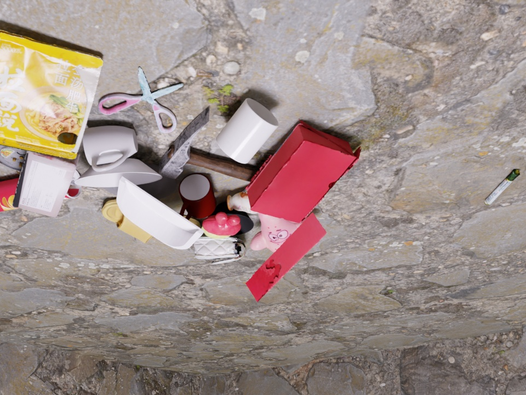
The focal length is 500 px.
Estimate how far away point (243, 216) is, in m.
1.22
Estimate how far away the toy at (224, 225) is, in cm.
118.0
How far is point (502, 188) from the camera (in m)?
1.16
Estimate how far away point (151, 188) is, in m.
1.14
